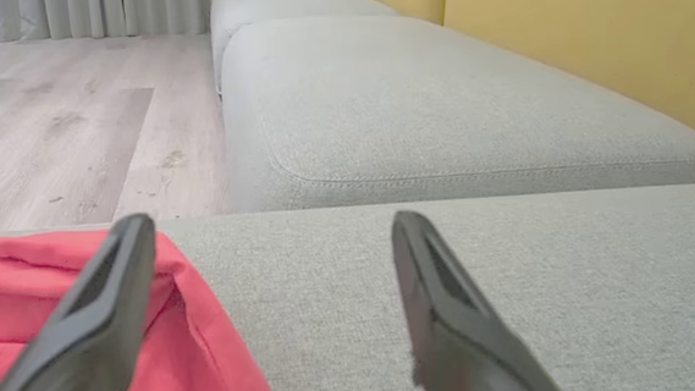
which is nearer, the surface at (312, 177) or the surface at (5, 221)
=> I'd say the surface at (312, 177).
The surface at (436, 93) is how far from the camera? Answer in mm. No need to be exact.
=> Approximately 802 mm.
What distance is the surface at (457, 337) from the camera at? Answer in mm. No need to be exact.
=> The depth is 80 mm.
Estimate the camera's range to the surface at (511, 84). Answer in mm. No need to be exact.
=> 869 mm.
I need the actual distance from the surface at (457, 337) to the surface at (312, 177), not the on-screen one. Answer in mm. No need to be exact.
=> Close to 562 mm.
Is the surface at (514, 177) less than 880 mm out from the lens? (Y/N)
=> Y
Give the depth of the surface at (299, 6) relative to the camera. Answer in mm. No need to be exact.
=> 1781 mm from the camera.
